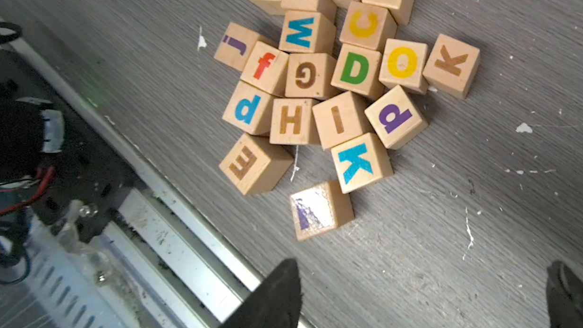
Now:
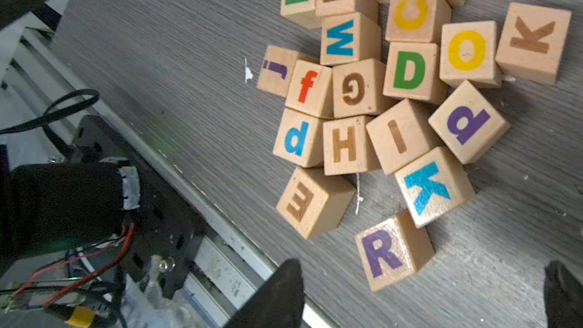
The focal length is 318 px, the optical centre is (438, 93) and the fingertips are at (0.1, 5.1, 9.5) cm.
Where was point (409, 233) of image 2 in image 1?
[335, 197]
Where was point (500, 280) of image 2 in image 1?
[402, 241]
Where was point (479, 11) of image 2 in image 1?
[418, 32]
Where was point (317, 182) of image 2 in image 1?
[261, 148]
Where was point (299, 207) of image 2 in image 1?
[241, 167]
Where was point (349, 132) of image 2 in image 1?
[297, 110]
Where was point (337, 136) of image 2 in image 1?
[286, 112]
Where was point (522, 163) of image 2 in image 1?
[432, 154]
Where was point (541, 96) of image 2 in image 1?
[454, 106]
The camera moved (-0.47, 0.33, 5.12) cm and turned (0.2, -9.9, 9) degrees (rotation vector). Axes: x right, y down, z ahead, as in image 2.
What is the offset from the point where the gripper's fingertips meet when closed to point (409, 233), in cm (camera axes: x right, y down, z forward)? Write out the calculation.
In image 1: (335, 197)
Lens distortion: small
Corrected for the turn = (335, 197) rotated by (-0.2, 9.9, -9) degrees = (409, 205)
Disparity in y = 205 − 233 = -28 px
Pixels from centre = 205 − 93 = 112 px
Depth = (focal length × move down − pixels from centre × move ahead) / disparity = (318 × 0.33 − 112 × 5.12) / (-28) = (104.94 − 573.44) / (-28) = -468.5 / (-28) = 16.7 cm
Right of the camera ≈ -1.5 cm
Down from the camera ≈ 6.9 cm
Offset = (right, down, depth) − fingertips = (-1.5, 6.9, 16.7) − (0.1, 5.1, 9.5) = (-1.6, 1.8, 7.2) cm
Between the fingers? no
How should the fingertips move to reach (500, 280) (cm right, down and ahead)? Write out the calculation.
In image 1: (402, 241)
Lens distortion: small
Corrected for the turn = (402, 241) rotated by (-0.2, 9.9, -9) degrees = (481, 242)
Disparity in y = 242 − 280 = -38 px
Pixels from centre = 242 − 93 = 149 px
Depth = (focal length × move down − pixels from centre × move ahead) / disparity = (318 × 0.33 − 149 × 5.12) / (-38) = (104.94 − 762.88) / (-38) = -657.94 / (-38) = 17.3 cm
Right of the camera ≈ 3.4 cm
Down from the camera ≈ 9.5 cm
Offset = (right, down, depth) − fingertips = (3.4, 9.5, 17.3) − (0.1, 5.1, 9.5) = (3.3, 4.4, 7.8) cm
Between the fingers? no
